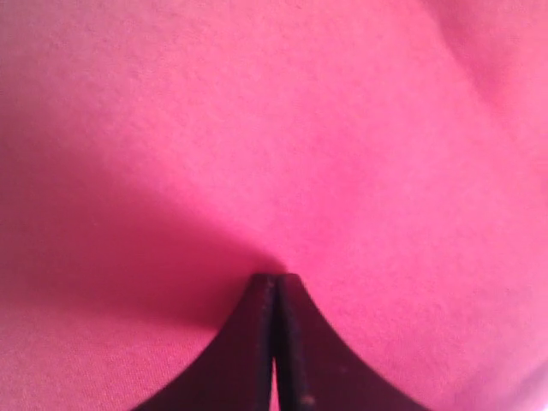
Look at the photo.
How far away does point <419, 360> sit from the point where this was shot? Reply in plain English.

I'd estimate 5.5 inches.

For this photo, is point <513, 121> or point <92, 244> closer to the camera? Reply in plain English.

Point <92, 244> is closer to the camera.

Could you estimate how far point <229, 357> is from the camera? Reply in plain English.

Roughly 3.0 inches.

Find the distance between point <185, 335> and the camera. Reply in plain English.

The depth is 4.5 inches.

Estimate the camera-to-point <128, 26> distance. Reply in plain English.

3.6 inches or so.

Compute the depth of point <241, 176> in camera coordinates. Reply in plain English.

I'd say 4.2 inches.

